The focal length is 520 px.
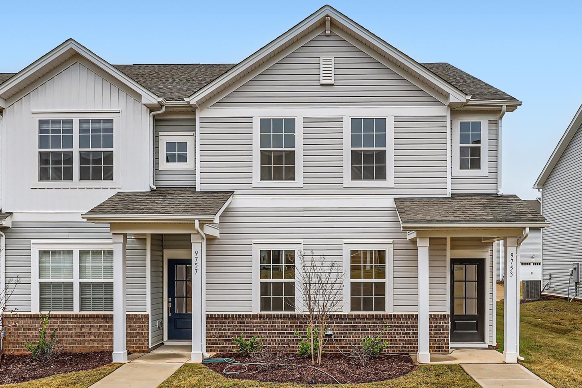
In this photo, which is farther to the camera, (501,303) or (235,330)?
(501,303)

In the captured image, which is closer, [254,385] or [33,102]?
[254,385]

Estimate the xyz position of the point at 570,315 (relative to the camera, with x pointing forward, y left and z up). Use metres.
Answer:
(18.80, -10.39, -4.52)

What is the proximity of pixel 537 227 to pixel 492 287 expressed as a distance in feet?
7.64

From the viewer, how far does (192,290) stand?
1194cm

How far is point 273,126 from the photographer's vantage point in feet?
41.0

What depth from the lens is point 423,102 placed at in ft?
39.9

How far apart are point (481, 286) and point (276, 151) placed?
6.04 m

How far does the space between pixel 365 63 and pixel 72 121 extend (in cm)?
713

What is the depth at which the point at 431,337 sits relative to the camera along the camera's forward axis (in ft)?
38.6

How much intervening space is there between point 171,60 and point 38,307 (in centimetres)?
3649

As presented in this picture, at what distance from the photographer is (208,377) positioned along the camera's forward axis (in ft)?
32.8

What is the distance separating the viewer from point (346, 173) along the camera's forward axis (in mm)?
12318

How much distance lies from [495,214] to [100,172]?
29.9 feet

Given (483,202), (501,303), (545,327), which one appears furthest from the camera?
(501,303)

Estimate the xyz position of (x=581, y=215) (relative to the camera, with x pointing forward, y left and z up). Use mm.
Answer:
(22633, -13064, -976)

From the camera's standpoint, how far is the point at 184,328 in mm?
13397

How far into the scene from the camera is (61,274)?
502 inches

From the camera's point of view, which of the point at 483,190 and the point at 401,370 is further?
the point at 483,190

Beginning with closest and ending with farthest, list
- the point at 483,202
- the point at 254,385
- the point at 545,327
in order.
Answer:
1. the point at 254,385
2. the point at 483,202
3. the point at 545,327

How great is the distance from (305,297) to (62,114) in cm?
719

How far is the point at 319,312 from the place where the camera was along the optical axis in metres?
11.9

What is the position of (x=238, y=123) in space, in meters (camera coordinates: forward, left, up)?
(12.53, 1.24, 1.68)
